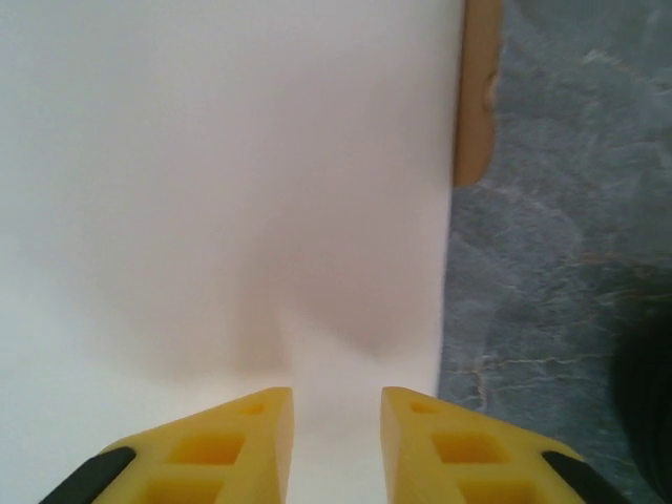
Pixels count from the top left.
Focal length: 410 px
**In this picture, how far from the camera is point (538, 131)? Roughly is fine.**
14 cm

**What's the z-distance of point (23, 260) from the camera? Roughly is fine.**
13 cm

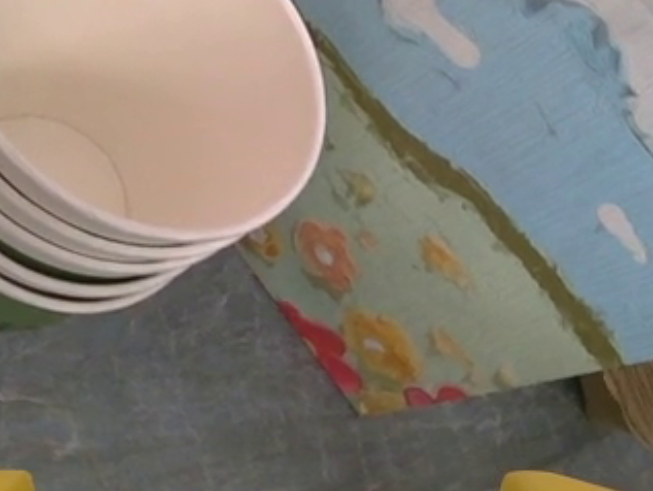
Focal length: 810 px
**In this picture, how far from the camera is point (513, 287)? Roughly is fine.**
28 cm

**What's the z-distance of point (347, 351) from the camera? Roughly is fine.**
36 cm

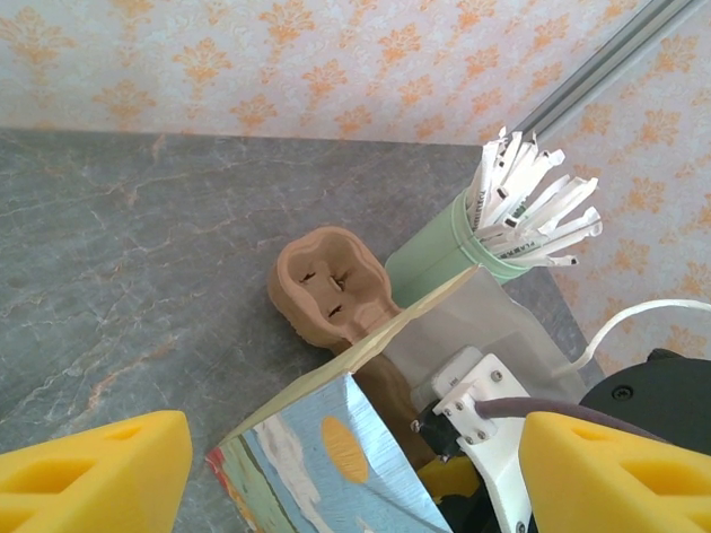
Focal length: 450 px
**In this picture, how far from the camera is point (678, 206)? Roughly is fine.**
62 cm

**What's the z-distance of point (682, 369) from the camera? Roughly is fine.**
14 cm

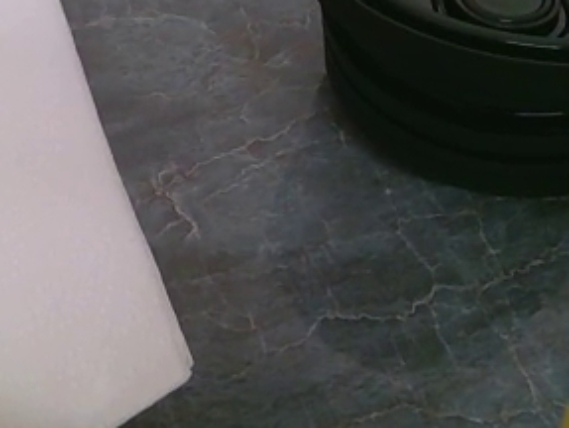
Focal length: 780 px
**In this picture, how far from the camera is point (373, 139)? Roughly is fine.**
20 cm

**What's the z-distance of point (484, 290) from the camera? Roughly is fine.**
19 cm

